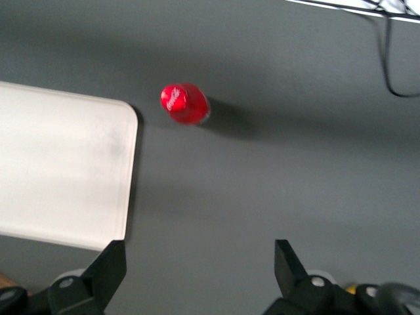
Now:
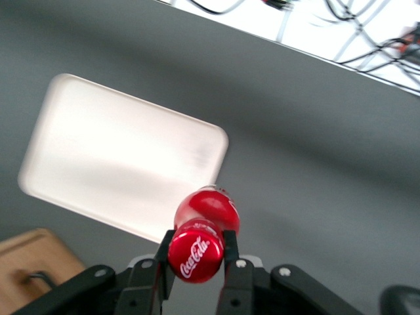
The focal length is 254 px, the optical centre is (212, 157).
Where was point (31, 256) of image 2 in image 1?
out of view
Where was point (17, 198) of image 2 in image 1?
out of view
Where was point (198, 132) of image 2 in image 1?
[105, 113]
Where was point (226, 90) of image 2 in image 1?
[125, 55]
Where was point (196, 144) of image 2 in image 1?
[106, 127]
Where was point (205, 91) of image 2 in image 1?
[101, 61]
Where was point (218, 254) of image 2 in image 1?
moved
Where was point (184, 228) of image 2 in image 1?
moved
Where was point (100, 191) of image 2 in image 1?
out of view
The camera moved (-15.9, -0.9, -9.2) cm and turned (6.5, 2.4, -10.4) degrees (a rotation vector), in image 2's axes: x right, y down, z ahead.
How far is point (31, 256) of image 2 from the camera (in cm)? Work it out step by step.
In image 1: out of view, so can't triangulate
Estimated depth ~ 47.0 cm
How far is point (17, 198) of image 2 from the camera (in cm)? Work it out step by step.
In image 1: out of view, so can't triangulate
Estimated depth ~ 53.4 cm
